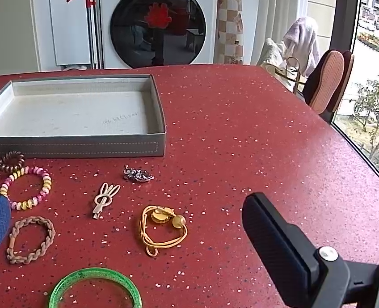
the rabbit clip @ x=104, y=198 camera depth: 0.295 m
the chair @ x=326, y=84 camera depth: 0.853 m
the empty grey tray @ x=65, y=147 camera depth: 0.334 m
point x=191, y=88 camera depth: 0.558 m
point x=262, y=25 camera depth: 1.268 m
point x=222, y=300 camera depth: 0.221 m
